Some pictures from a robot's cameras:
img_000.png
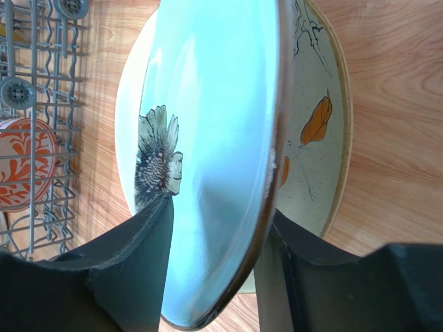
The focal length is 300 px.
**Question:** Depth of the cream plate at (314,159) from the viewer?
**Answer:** ~155 mm

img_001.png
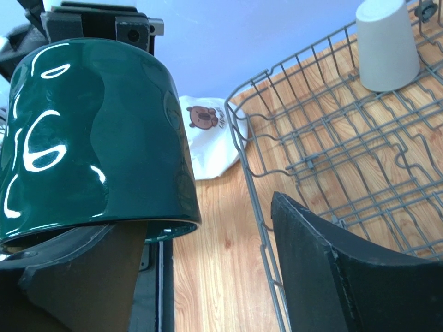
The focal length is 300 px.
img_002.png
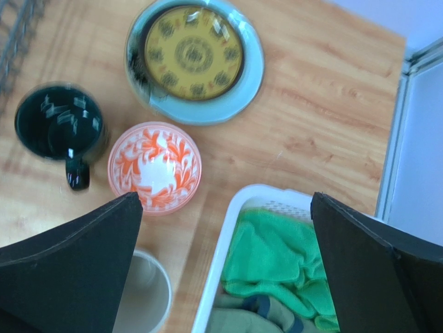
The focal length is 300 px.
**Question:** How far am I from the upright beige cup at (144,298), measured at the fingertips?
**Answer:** ~301 mm

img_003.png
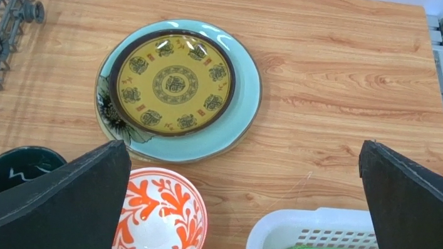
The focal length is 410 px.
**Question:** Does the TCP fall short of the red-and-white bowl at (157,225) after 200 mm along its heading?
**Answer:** No

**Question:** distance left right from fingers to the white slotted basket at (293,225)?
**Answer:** Right by 42 mm

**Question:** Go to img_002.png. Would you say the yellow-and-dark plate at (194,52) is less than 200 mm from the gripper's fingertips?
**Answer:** No

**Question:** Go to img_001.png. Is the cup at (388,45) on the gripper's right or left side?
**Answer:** Right

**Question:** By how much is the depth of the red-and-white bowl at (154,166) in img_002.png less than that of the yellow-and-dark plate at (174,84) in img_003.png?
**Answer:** 89 mm

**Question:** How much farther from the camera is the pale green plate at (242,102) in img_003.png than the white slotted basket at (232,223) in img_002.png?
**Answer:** 152 mm

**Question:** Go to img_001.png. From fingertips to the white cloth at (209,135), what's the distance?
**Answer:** ~426 mm

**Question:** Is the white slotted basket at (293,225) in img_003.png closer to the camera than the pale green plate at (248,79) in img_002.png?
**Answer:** Yes

